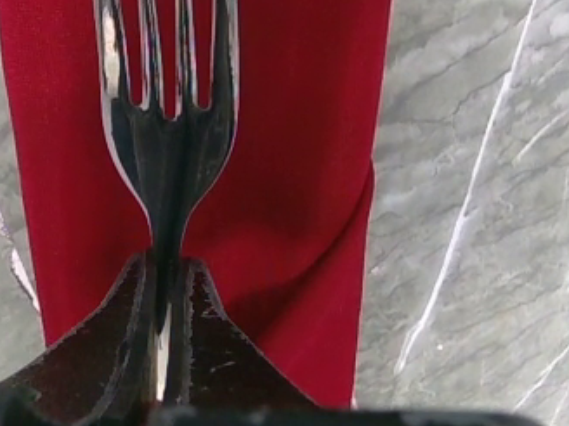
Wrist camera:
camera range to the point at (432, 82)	7.0 inches
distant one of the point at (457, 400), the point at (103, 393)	the point at (457, 400)
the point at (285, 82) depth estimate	6.3 inches
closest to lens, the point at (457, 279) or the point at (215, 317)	the point at (215, 317)
